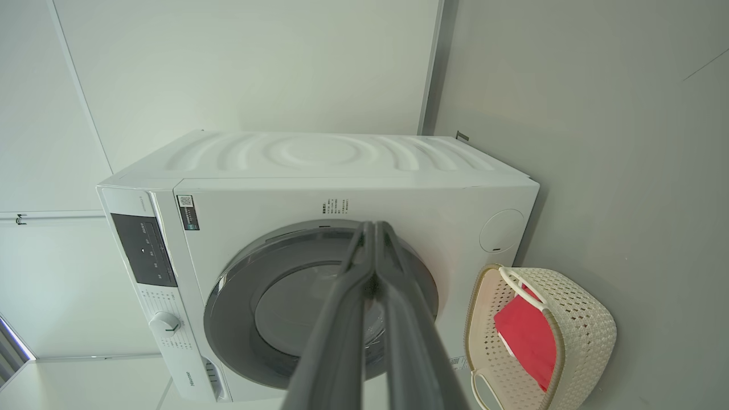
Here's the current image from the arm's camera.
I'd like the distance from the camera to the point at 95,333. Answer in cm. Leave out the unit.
102.5
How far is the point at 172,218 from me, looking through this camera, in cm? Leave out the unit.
34.0
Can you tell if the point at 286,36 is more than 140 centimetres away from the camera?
Nope
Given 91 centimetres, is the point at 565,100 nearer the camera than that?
Yep
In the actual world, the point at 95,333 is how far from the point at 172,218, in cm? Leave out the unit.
114.8
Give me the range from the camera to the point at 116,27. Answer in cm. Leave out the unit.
64.2
